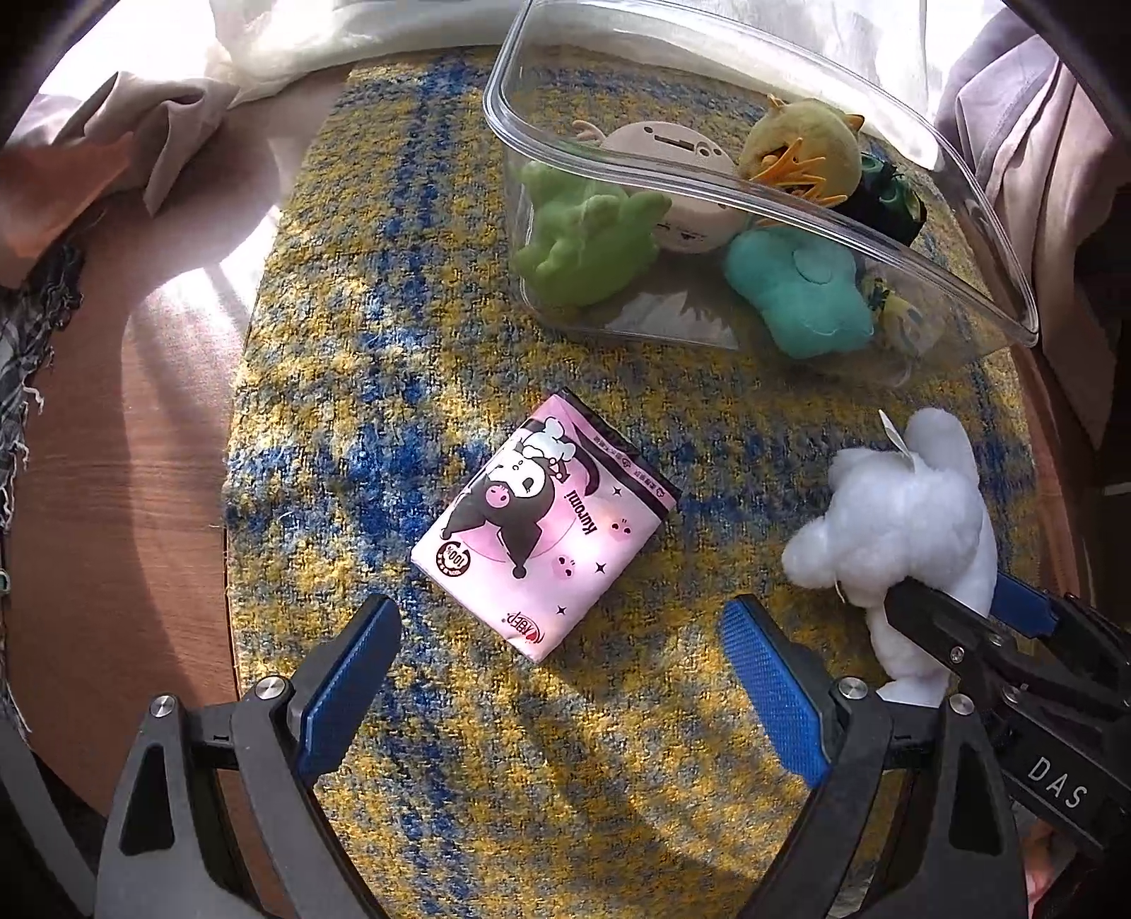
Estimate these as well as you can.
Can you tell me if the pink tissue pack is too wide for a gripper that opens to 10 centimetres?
no
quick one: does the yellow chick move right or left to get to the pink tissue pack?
left
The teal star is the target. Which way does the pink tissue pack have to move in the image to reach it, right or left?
right
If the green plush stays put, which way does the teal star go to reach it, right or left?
left
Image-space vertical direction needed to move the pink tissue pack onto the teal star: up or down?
up
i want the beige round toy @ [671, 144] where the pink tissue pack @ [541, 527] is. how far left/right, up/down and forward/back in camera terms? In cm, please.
left by 5.3 centimetres, down by 15.9 centimetres, back by 1.5 centimetres
